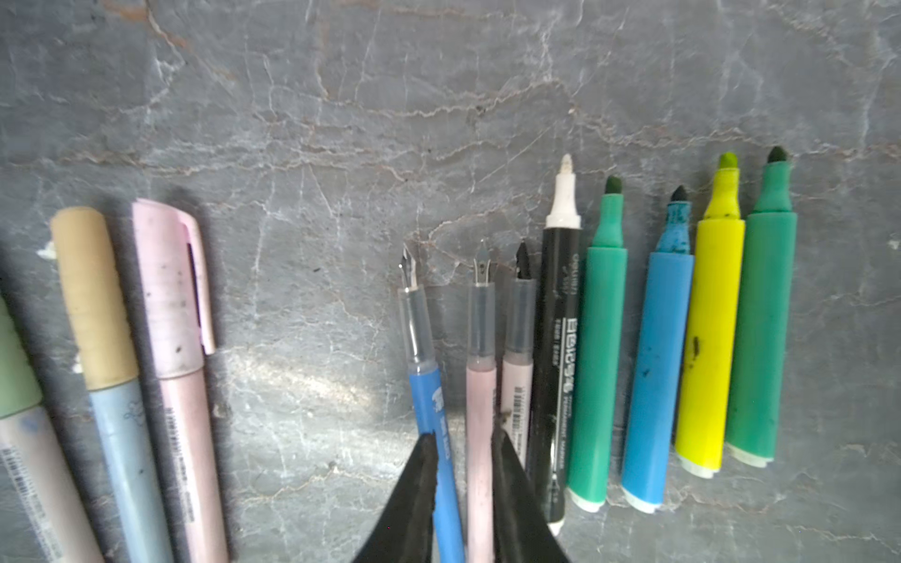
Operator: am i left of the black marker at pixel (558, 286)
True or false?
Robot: true
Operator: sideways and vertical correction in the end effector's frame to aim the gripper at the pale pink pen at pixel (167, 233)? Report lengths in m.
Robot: 0.099 m left / 0.049 m up
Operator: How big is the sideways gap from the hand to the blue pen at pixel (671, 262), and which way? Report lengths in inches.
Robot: 3.2 in right
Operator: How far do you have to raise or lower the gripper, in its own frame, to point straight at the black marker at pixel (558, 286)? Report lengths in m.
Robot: 0.029 m up
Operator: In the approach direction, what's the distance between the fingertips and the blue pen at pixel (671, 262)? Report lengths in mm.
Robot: 48 mm
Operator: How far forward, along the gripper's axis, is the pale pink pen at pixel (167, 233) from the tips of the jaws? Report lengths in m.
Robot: 0.042 m
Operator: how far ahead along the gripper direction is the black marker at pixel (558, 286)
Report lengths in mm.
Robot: 41 mm
